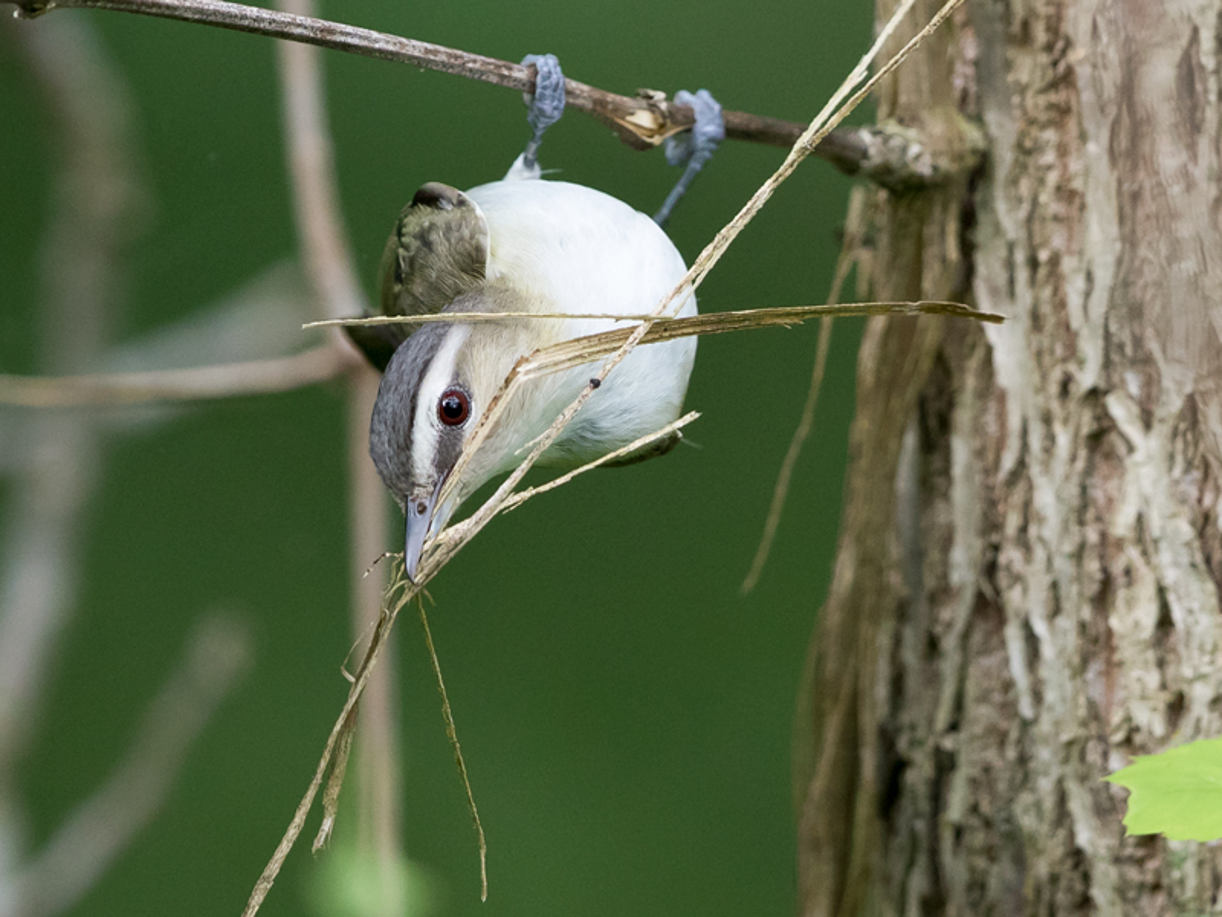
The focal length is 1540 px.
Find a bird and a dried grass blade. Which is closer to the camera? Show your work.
Bird: pixel (523, 274), depth ≈ 24.8 cm
Dried grass blade: pixel (726, 324), depth ≈ 17.7 cm
Depths: 17.7 < 24.8
Answer: dried grass blade
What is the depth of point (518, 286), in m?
0.25
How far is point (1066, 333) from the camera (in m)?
0.21
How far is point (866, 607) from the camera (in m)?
0.24
